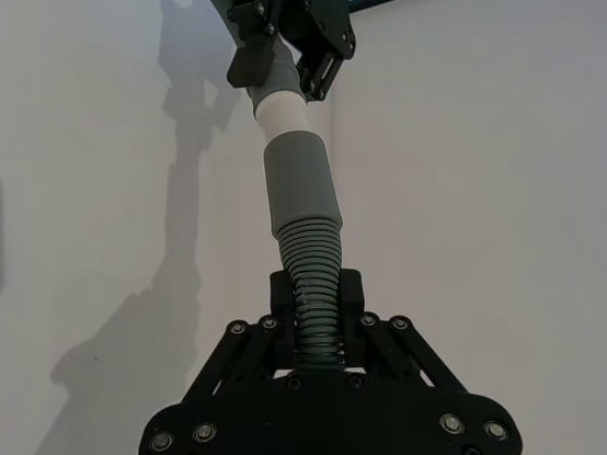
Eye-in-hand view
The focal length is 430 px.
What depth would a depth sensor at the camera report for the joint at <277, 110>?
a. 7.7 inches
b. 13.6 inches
a
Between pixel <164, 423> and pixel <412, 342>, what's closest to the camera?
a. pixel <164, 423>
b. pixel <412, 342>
a
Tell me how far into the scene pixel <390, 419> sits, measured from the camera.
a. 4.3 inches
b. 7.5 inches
a
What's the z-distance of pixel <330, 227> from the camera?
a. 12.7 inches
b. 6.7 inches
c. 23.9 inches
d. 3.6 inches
b
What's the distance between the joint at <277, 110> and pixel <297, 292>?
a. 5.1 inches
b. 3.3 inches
b
